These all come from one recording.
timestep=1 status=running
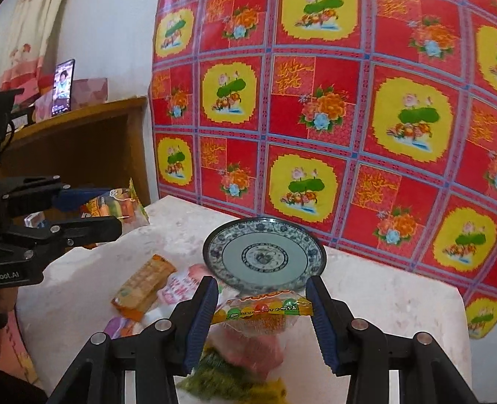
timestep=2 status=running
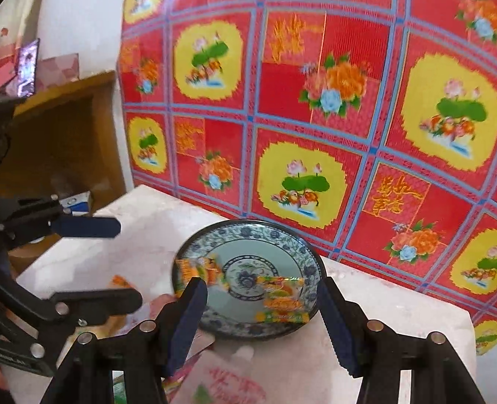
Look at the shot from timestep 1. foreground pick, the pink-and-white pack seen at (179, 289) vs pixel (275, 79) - The pink-and-white pack seen at (179, 289).
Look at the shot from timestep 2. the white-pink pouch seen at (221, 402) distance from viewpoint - 10.3 centimetres.
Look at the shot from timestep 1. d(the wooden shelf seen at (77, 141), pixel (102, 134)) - 19.4 centimetres.
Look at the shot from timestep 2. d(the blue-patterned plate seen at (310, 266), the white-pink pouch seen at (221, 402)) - 19.0 centimetres.
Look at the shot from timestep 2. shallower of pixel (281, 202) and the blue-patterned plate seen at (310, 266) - The blue-patterned plate seen at (310, 266).
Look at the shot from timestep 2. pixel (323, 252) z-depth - 30.2 centimetres.
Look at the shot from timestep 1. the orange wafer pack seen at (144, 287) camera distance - 23.4 centimetres.
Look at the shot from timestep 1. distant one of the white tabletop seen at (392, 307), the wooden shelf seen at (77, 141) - The wooden shelf.
